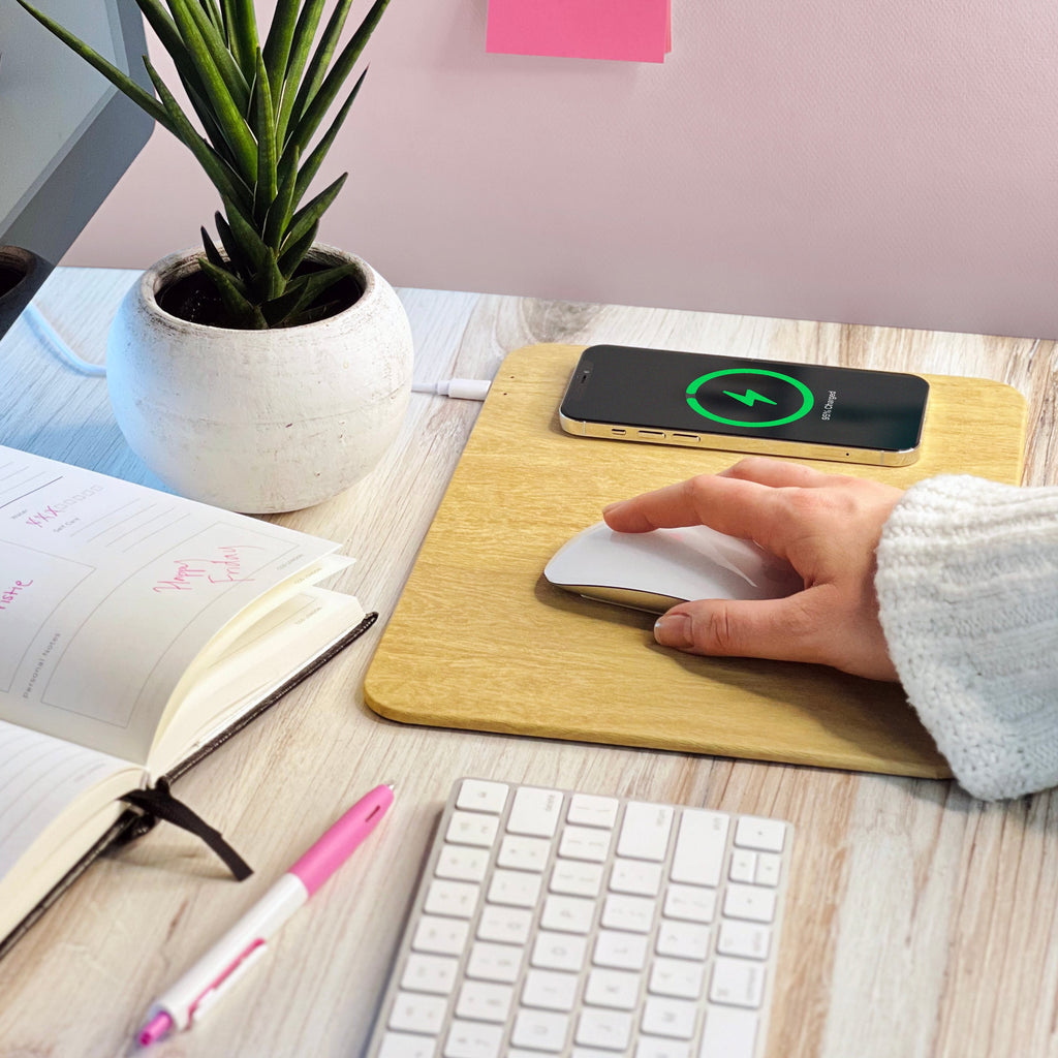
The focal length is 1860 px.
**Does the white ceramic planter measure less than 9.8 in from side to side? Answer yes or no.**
yes

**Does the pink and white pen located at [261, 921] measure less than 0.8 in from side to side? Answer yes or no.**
yes

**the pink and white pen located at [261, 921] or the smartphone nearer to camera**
the pink and white pen

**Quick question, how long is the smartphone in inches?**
6.1 in

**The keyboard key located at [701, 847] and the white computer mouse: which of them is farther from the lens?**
the white computer mouse

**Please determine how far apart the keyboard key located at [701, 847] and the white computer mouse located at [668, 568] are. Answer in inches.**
5.0 in

